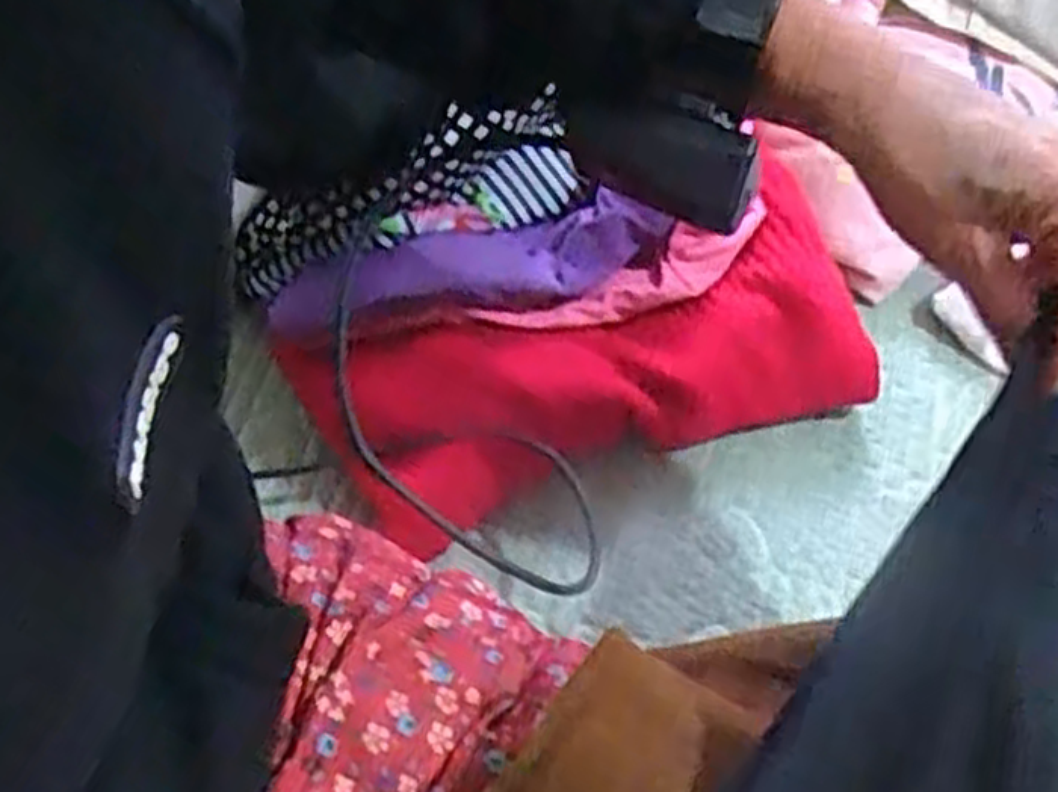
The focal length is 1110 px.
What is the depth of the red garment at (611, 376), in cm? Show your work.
Endpoints: (312, 422), (826, 242)
True size: about 29.0 cm
Size in pixels = sqrt((826 - 312)^2 + (422 - 242)^2) = 545 px
Depth = focal length * true size / size in pixels = 1110 * 29.0 / 545 = 59.1 cm
